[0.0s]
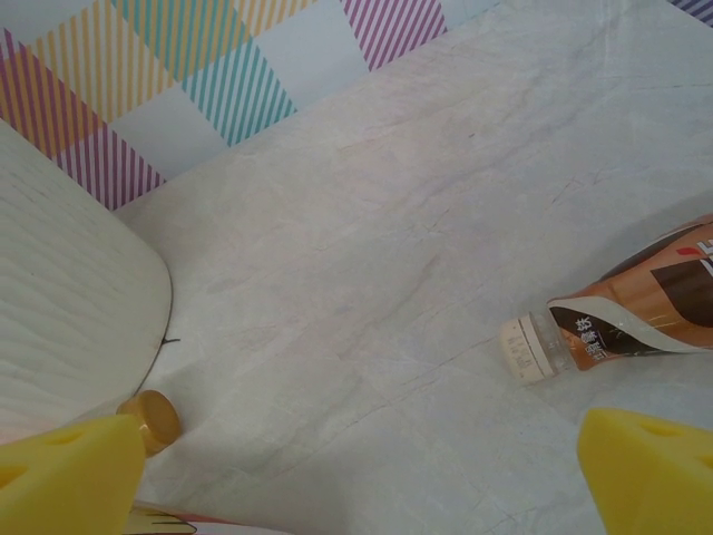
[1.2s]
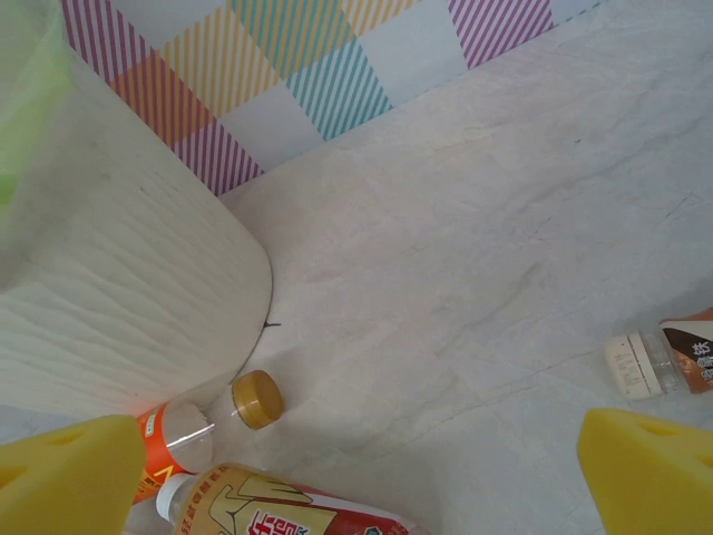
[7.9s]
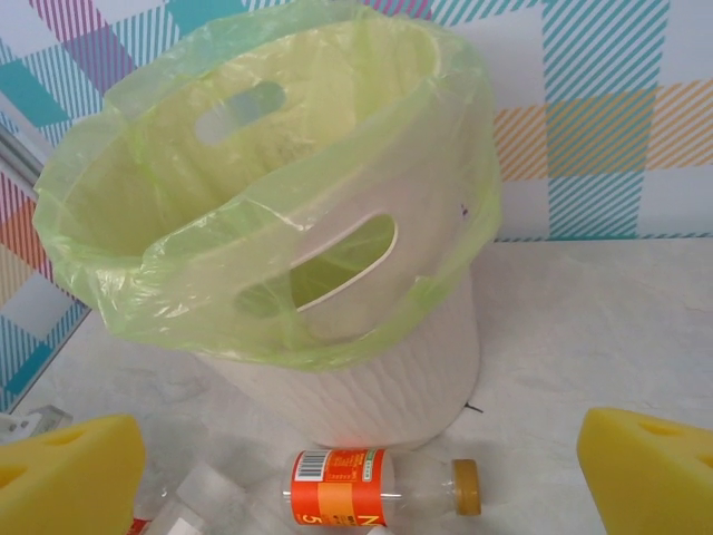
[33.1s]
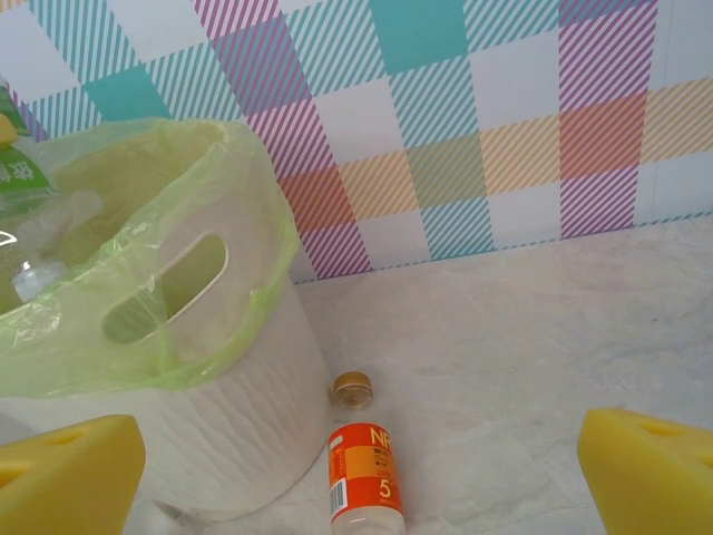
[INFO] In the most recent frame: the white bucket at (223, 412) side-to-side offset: Left 97 millimetres
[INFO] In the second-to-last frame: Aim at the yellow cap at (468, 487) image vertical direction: Down
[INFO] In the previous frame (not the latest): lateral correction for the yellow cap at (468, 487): Right
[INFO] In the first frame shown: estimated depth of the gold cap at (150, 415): 277 millimetres
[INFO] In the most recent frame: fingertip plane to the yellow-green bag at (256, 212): 225 millimetres
